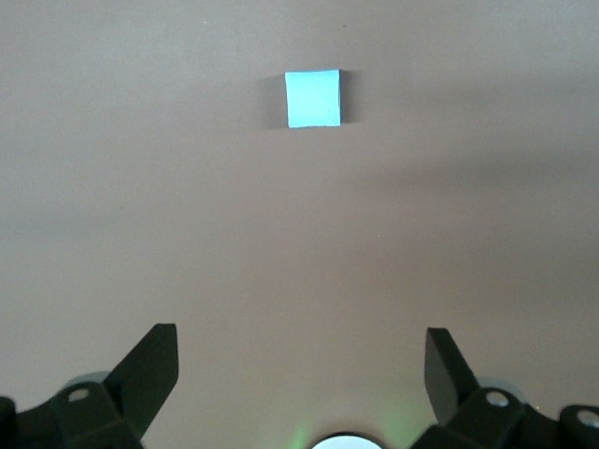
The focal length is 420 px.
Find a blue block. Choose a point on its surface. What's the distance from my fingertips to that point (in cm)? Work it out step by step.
Where the fingertips would meet: at (302, 352), depth ≈ 16.4 cm
Blue block: at (311, 90), depth ≈ 46.0 cm
Ahead = object depth − fingertip depth = 46.0 − 16.4 = 29.6 cm
Right of the fingertips ≈ -0.8 cm
Down from the fingertips ≈ -17.3 cm
Total distance = √(ahead² + right² + down²) = √(29.6² + (-0.8)² + (-17.3)²) = 34.3 cm
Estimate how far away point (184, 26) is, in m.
0.493
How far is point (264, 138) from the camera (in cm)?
53.2
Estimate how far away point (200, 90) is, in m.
0.515
